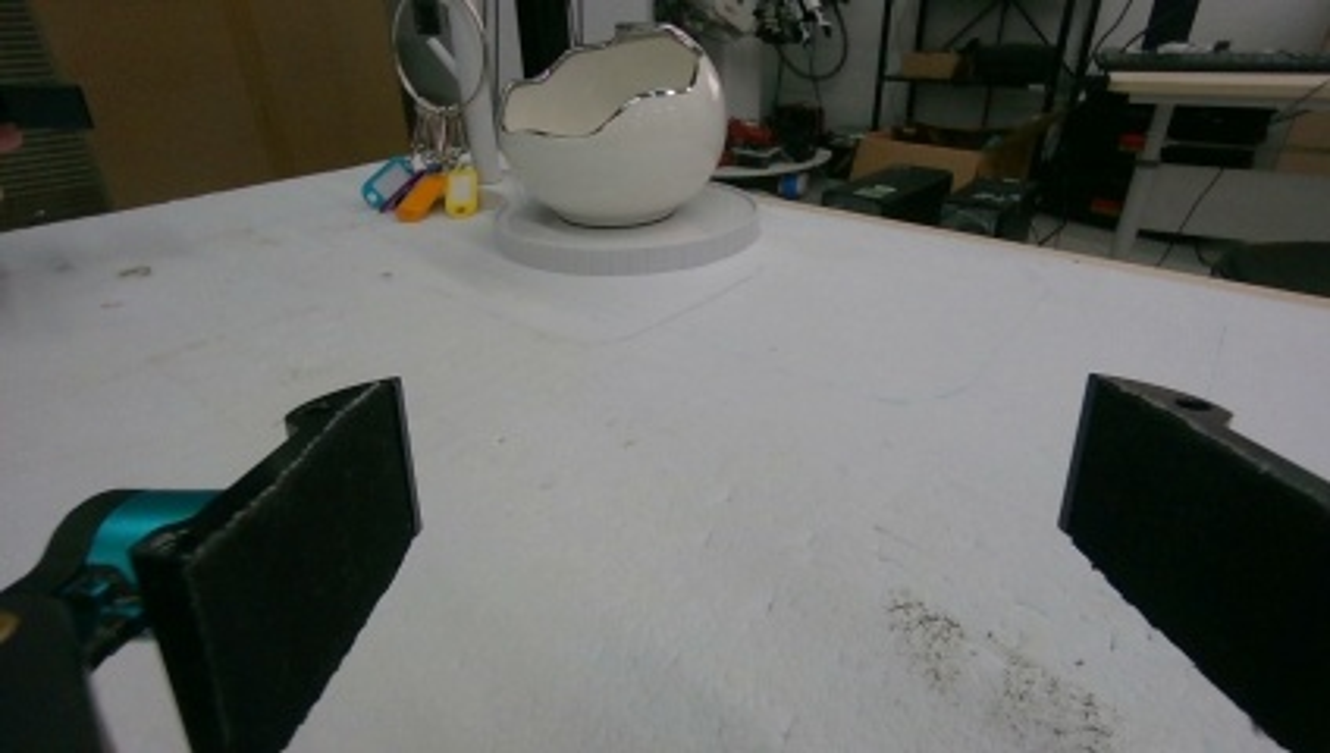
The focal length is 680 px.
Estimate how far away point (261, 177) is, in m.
1.886
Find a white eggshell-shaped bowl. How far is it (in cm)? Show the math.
Position in the image: (613, 123)
Edges: (523, 181), (719, 83)
Size in the image = √((719 - 523)² + (181 - 83)²) = 219 px
Real size ≈ 12.2 cm
Distance from the camera = focal length × real size / size in the image = 680 × 12.2 / 219 = 37.9 cm
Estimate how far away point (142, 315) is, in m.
0.344
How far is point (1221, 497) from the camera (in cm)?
7.0
